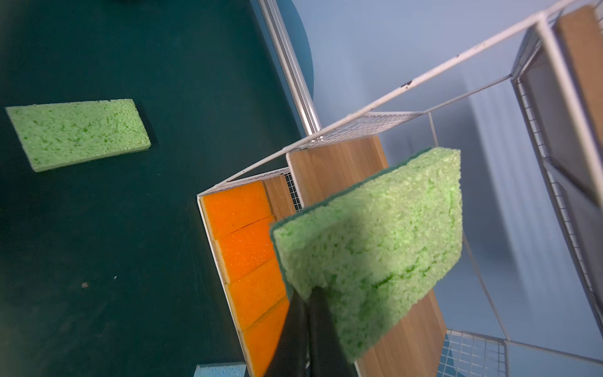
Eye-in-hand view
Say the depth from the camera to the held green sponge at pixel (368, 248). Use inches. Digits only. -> 3.9
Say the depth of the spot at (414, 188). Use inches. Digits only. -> 4.5
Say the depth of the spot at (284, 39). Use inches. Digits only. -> 19.4
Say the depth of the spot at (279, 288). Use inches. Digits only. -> 15.2
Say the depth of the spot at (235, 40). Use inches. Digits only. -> 19.7
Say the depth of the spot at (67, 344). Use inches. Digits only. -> 9.3
